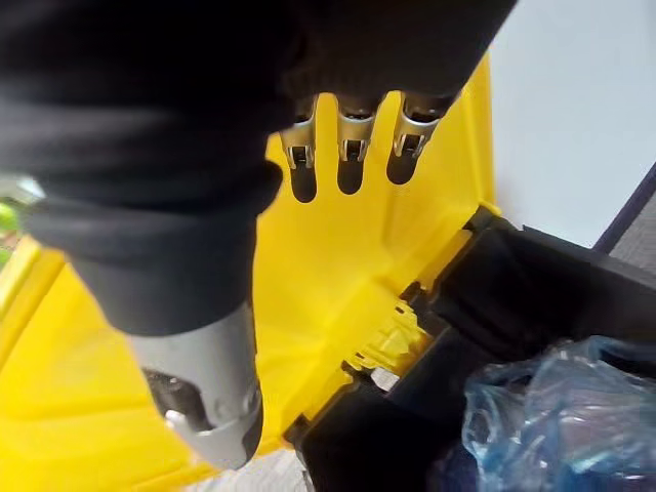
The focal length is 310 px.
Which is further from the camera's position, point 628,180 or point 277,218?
point 628,180

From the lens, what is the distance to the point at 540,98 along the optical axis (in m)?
0.350

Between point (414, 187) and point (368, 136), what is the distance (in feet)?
0.503

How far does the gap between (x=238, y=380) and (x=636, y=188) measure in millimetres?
701

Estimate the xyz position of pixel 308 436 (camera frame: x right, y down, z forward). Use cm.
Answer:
(-1.0, 19.7, 34.0)

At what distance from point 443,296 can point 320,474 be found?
215 millimetres

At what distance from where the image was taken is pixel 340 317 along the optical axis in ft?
1.065

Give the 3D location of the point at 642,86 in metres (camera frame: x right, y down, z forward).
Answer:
(0.449, -0.233, 0.417)

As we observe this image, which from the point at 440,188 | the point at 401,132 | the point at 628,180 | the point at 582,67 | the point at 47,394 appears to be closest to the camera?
the point at 401,132

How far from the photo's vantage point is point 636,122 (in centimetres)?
43.6

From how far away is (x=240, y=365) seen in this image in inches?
2.42

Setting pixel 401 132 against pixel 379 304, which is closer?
pixel 401 132

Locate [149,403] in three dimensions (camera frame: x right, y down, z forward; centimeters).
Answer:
(-11.7, 10.3, 21.8)

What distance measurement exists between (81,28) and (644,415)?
30.4 centimetres

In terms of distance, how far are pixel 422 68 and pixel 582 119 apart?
0.468m

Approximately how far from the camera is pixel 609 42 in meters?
0.364

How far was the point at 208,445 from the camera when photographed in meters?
0.066

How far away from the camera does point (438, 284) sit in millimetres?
298

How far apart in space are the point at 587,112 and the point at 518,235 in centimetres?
25.9

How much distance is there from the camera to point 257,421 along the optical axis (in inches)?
2.84

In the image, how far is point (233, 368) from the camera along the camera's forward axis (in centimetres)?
6.1

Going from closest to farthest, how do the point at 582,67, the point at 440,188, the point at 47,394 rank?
the point at 47,394, the point at 440,188, the point at 582,67

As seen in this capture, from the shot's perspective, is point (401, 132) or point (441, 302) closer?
point (401, 132)
